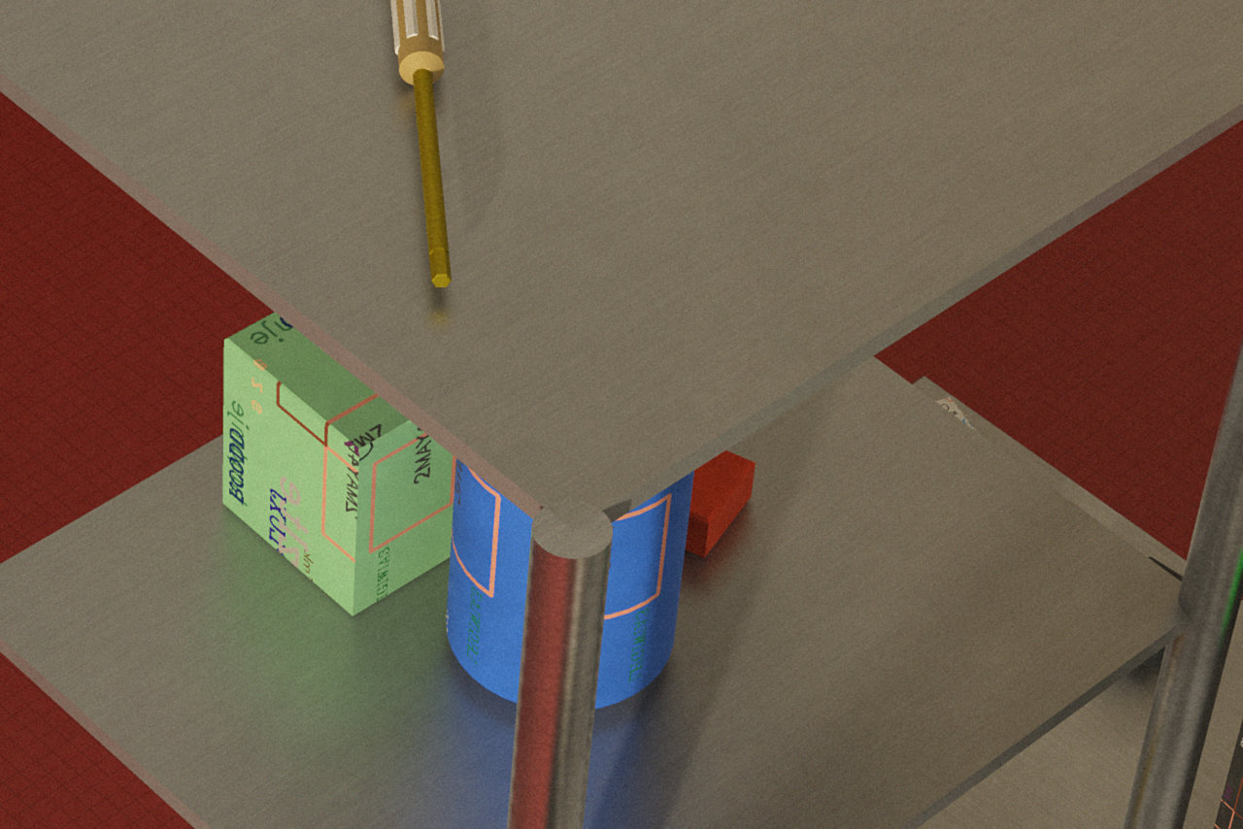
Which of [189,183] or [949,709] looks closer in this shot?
[189,183]

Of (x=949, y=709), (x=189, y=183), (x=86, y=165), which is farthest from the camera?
(x=86, y=165)

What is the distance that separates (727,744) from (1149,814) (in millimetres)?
189

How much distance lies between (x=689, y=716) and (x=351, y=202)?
259 millimetres

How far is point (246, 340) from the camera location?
4.177 feet

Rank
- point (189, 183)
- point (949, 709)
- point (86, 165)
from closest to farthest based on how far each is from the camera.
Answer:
point (189, 183) → point (949, 709) → point (86, 165)

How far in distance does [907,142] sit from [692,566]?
24.4 centimetres

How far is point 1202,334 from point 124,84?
207.1 cm

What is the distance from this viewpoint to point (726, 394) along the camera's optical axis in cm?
104.0

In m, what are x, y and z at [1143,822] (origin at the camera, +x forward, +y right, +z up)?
(1.388, 0.175, -0.137)

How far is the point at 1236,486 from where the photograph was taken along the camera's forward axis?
1.27m

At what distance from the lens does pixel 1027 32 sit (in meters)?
1.15

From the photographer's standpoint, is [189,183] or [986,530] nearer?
[189,183]

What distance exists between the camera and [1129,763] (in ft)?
5.23

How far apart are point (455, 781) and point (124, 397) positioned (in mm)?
1752

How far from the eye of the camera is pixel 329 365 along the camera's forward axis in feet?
4.16

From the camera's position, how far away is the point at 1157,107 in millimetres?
1134

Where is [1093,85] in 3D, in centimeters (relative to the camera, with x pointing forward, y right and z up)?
(113.9, 13.0, 9.0)

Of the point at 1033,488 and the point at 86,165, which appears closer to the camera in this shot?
the point at 1033,488

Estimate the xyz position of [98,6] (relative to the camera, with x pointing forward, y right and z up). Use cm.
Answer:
(113.2, -14.3, 11.2)

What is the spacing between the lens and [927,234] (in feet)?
3.57

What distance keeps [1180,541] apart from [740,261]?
75.00 inches

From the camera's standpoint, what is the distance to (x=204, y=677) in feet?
4.17
